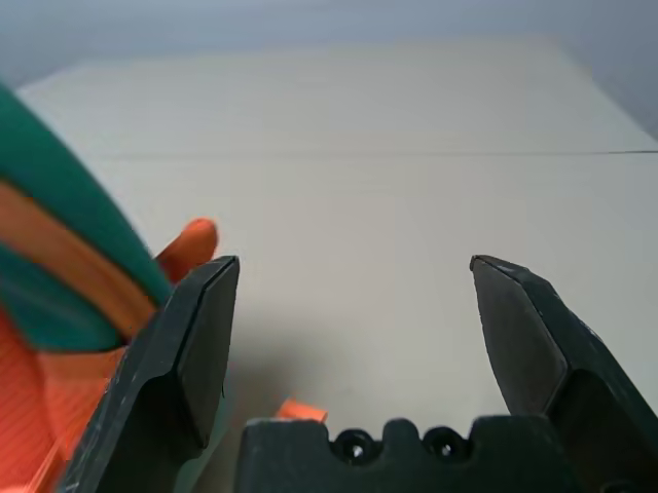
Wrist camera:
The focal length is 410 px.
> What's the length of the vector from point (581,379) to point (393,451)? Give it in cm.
Around 4.6cm.
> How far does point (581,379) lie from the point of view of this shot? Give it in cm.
Around 8.2cm.
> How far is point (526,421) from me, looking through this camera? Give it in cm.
Around 6.7cm.
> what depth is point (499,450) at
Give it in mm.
Around 62mm.
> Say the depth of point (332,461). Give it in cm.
Around 6.1cm.
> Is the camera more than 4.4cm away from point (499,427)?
Yes.
